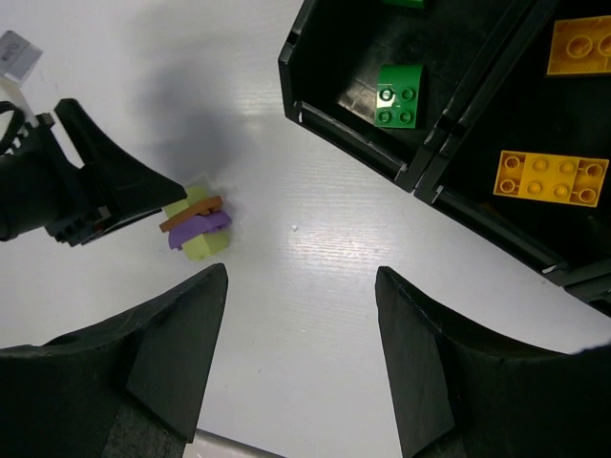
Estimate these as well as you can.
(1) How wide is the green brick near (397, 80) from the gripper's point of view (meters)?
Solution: 0.030 m.
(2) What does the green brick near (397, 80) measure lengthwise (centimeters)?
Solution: 4.6 cm.
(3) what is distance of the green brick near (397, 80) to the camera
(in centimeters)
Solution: 27.6 cm.
